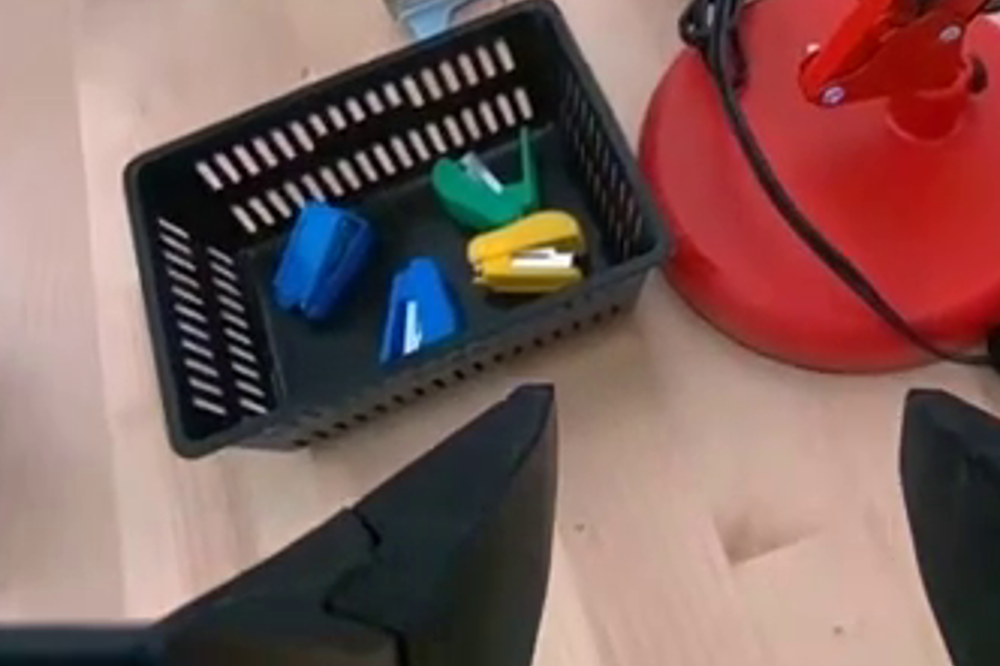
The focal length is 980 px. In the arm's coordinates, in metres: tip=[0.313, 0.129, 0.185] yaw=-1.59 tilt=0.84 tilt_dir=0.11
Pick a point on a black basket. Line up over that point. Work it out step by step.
Black basket: at (203, 299)
Where the gripper would land: (782, 638)
Offset right in the image ~ -0.184 m
Offset up in the image ~ 0.105 m
Image right, in the arm's axes = (cos(yaw), sin(yaw)) = (cos(-1.59), sin(-1.59)) = (-0.019, -1.000)
Image up, in the arm's axes = (-sin(yaw), cos(yaw)) = (1.000, -0.019)
Move = offset right * image right + offset up * image up = -0.184 * (-0.019, -1.000) + 0.105 * (1.000, -0.019) = (0.108, 0.182) m
Goal = tip + move = (0.313, 0.129) + (0.108, 0.182) = (0.421, 0.311) m
Distance to move = sqrt(0.108**2 + 0.182**2) = 0.212 m
Already lined up (within 0.02 m)? 0.212 >= 0.02, so no
